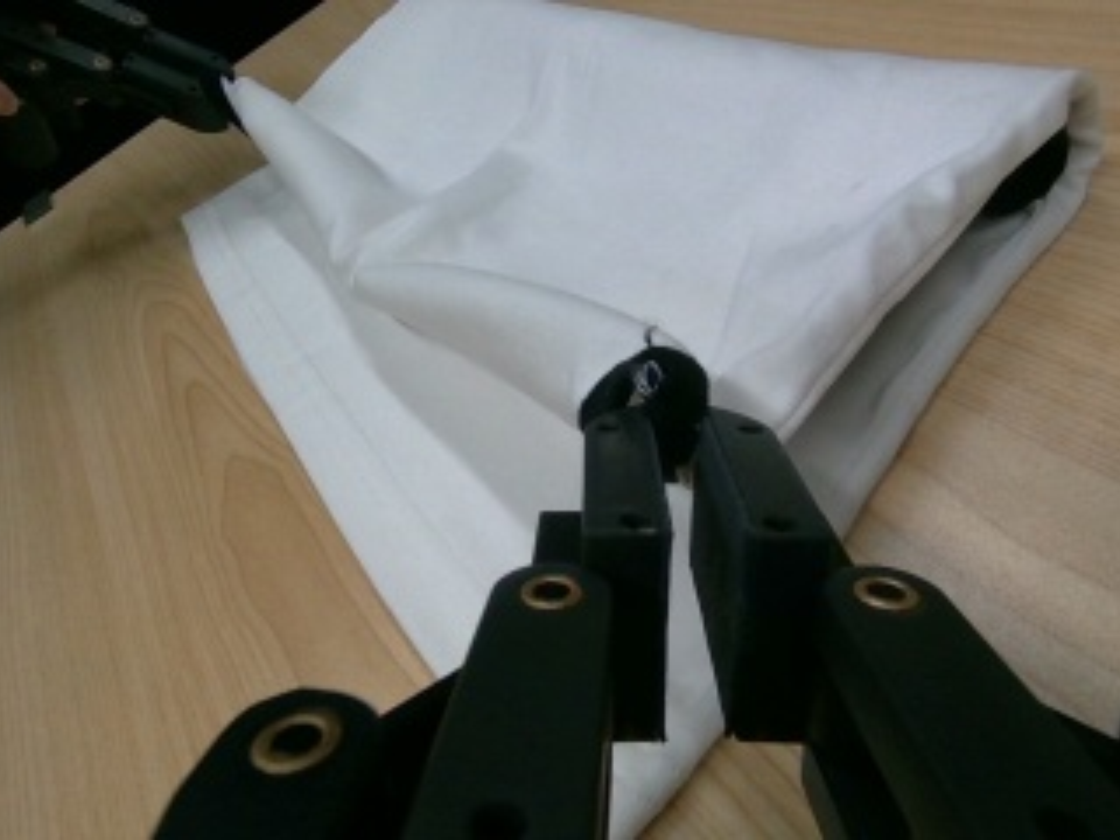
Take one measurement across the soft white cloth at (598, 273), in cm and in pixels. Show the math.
Physical span ≈ 24.2 cm
Opposite edges: (263, 394), (1093, 95)
Apparent span = √((1093 − 263)² + (394 − 95)²) = 882 px
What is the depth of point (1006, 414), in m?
0.147
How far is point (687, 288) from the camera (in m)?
0.187
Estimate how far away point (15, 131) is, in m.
0.358
